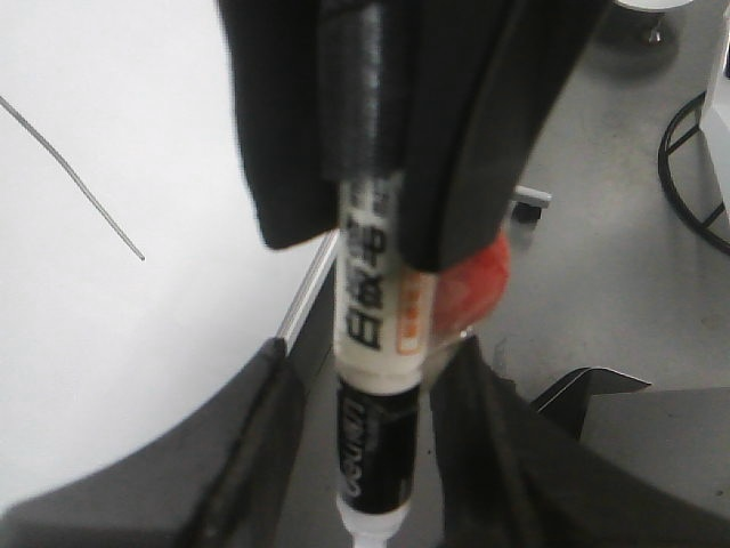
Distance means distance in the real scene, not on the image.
### How far is the spot at (57, 177) away from the spot at (65, 214)? Use a full sentence.
The estimated distance from the spot at (65, 214) to the spot at (57, 177) is 0.8 inches.

### Quick check: how far is the spot at (129, 417) from the spot at (503, 373)? Use a full sentence.
The estimated distance from the spot at (503, 373) to the spot at (129, 417) is 32.1 inches.

### What is the depth value of the spot at (65, 214)? Use a full sentence.
From the lens, the spot at (65, 214) is about 12.7 inches away.

### Which has the larger depth value, the spot at (129, 417) or the spot at (684, 333)? Use a full sentence.
Of the spot at (129, 417) and the spot at (684, 333), the more remote from the camera is the spot at (684, 333).

### depth of the spot at (503, 373)
Use a full sentence.
From the viewpoint of this photo, the spot at (503, 373) is 41.2 inches away.

